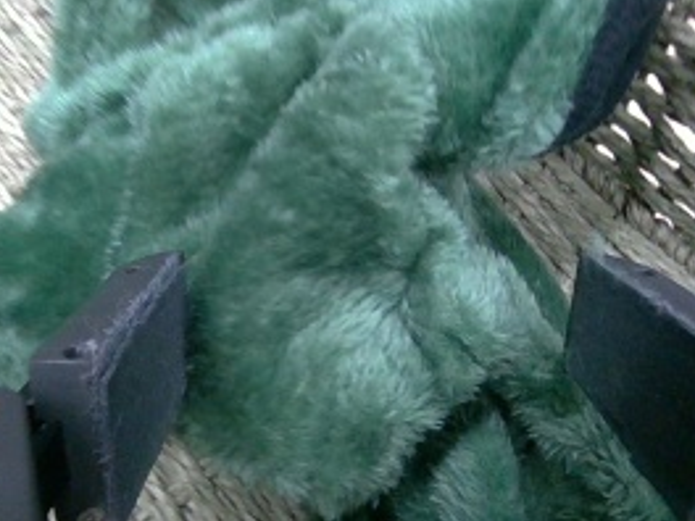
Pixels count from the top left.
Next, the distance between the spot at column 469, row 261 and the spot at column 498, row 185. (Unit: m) Roughly 0.068 m.
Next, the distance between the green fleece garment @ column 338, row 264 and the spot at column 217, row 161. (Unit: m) Roughly 0.033 m.
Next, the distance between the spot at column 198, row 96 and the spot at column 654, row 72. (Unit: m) Roughly 0.098 m.
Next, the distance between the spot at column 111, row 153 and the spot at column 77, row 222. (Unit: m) Roughly 0.016 m.
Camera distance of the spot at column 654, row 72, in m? Roughly 0.126 m.
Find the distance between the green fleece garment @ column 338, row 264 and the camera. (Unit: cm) Roughly 10.1 cm.
